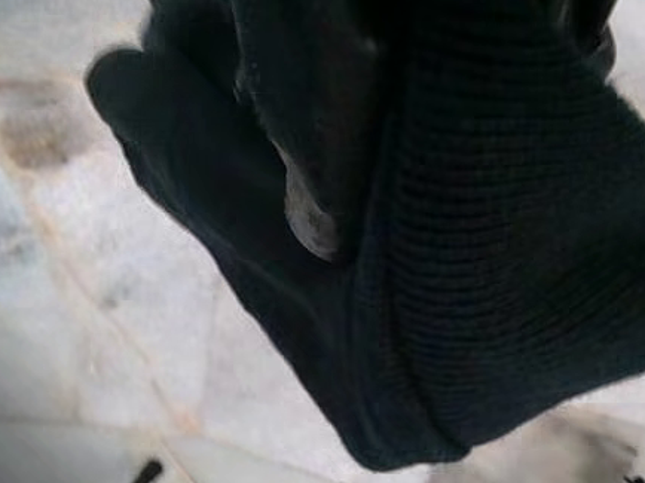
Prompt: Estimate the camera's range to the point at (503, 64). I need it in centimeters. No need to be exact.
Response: 6 cm

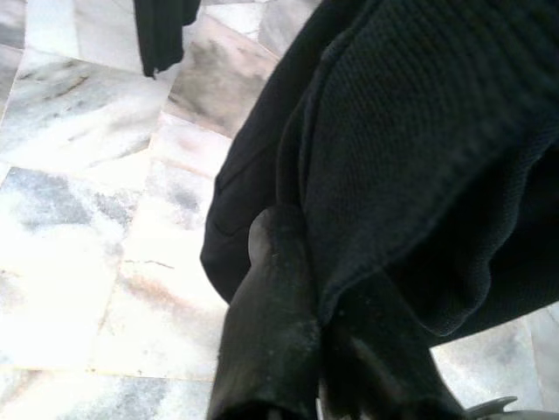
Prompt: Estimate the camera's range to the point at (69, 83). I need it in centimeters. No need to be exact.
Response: 76 cm

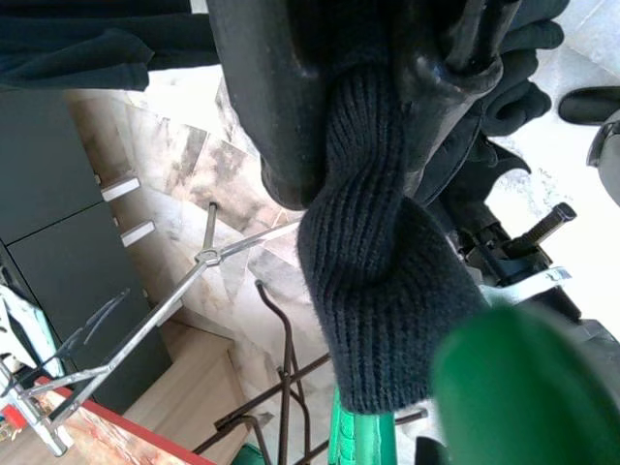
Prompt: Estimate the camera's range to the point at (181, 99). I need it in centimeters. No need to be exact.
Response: 109 cm

